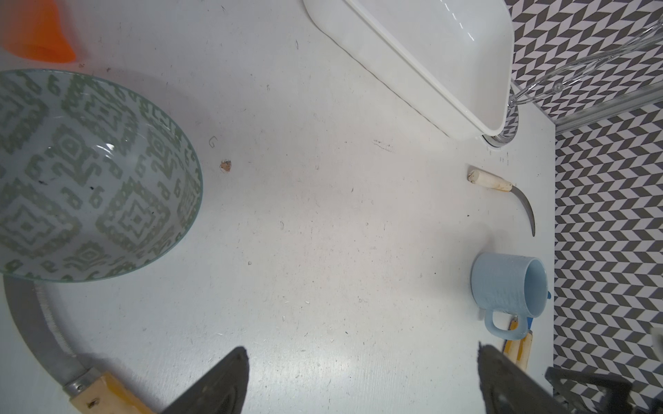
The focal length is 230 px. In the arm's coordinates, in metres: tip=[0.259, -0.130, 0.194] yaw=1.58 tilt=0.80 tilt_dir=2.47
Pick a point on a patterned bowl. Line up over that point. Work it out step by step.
Patterned bowl: pixel (90, 171)
Where the gripper would land: (258, 291)
Gap right in the image ~ -0.126 m
Gap up in the image ~ 0.094 m
Image right, in the arm's axes = (cos(yaw), sin(yaw)) = (cos(1.58), sin(1.58)) = (-0.009, 1.000)
Image up, in the arm's axes = (-sin(yaw), cos(yaw)) = (-1.000, -0.009)
Move = gap right * image right + gap up * image up = -0.126 * (-0.009, 1.000) + 0.094 * (-1.000, -0.009) = (-0.093, -0.127) m
Target = tip + move = (0.259, -0.130) + (-0.093, -0.127) = (0.166, -0.257) m
Distance to move = sqrt((-0.093)**2 + (-0.127)**2) = 0.157 m
Lined up before the move (within 0.02 m)? 0.157 >= 0.02, so no
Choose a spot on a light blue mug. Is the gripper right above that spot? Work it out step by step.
Light blue mug: pixel (509, 287)
Where the gripper would land: (258, 291)
Gap right in the image ~ 0.372 m
Gap up in the image ~ -0.017 m
Image right, in the arm's axes = (cos(yaw), sin(yaw)) = (cos(1.58), sin(1.58)) = (-0.009, 1.000)
Image up, in the arm's axes = (-sin(yaw), cos(yaw)) = (-1.000, -0.009)
Move = gap right * image right + gap up * image up = 0.372 * (-0.009, 1.000) + (-0.017) * (-1.000, -0.009) = (0.014, 0.372) m
Target = tip + move = (0.259, -0.130) + (0.014, 0.372) = (0.273, 0.242) m
Distance to move = sqrt(0.014**2 + 0.372**2) = 0.372 m
Lined up (within 0.02 m)? 0.372 >= 0.02, so no
